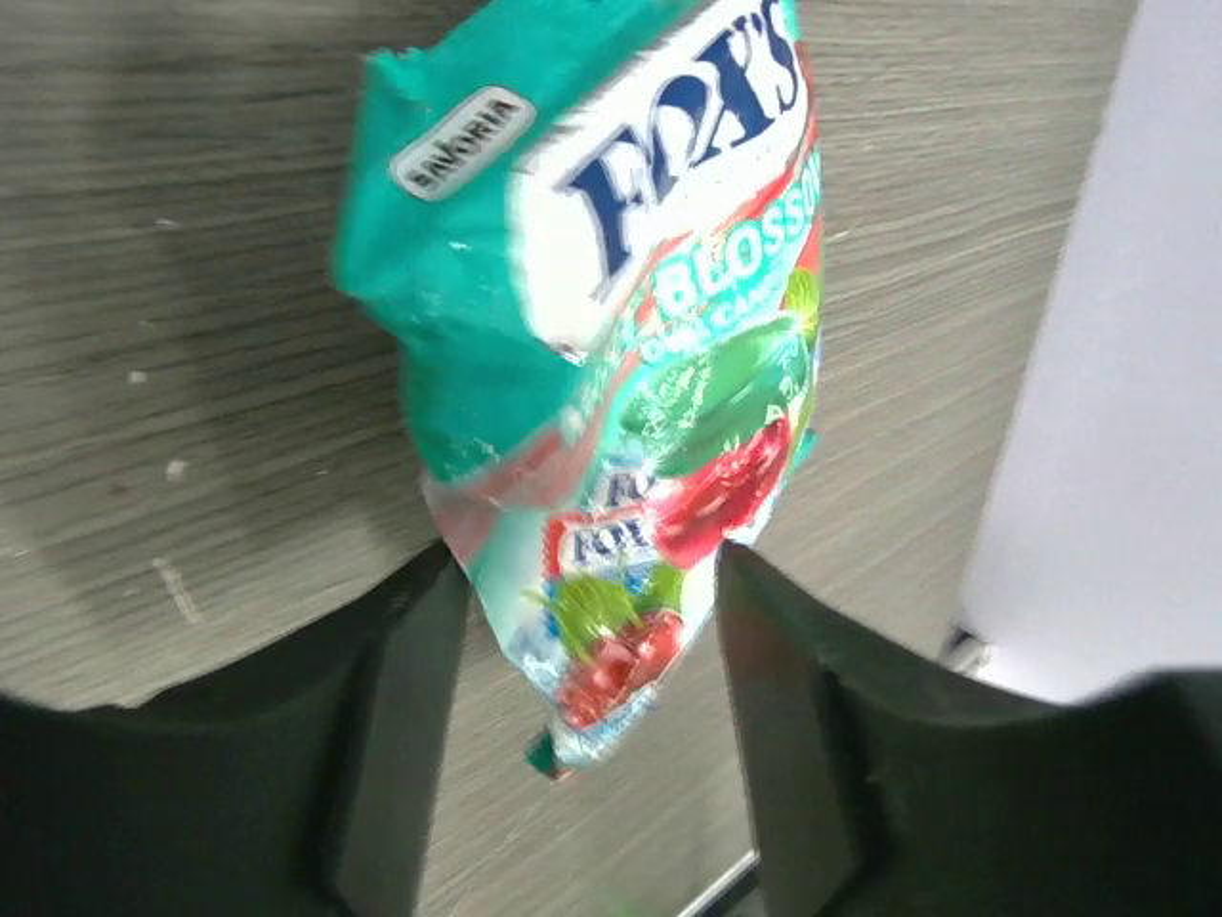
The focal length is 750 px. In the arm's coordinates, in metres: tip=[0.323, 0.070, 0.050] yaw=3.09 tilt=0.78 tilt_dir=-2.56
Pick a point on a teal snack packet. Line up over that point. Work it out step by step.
Teal snack packet: pixel (583, 220)
Where the gripper would land: (589, 557)
Error right in the picture ≈ -0.015 m
Error up in the picture ≈ 0.067 m
Picture right, in the arm's axes = (cos(yaw), sin(yaw)) = (cos(3.09), sin(3.09)) = (-0.999, 0.052)
Picture up, in the arm's axes = (-sin(yaw), cos(yaw)) = (-0.052, -0.999)
Move = error right * picture right + error up * picture up = -0.015 * (-0.999, 0.052) + 0.067 * (-0.052, -0.999) = (0.012, -0.068) m
Goal = tip + move = (0.323, 0.070) + (0.012, -0.068) = (0.335, 0.002) m
Length of the move = sqrt(0.012^2 + (-0.068)^2) = 0.069 m
Already lined up (within 0.02 m)? 0.069 >= 0.02, so no
